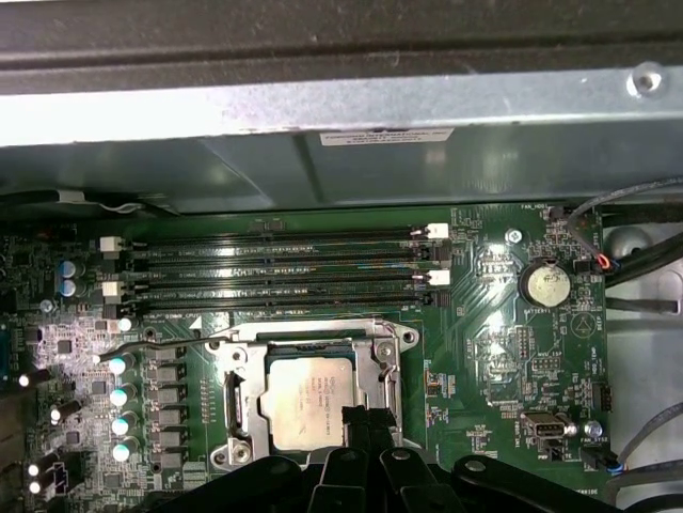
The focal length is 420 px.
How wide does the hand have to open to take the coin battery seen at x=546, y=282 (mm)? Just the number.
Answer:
23
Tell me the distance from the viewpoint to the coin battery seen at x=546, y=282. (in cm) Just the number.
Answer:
19.7
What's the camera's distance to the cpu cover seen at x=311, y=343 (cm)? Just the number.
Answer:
20.1
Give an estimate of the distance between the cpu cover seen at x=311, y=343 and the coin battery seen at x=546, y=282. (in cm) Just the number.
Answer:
11.5
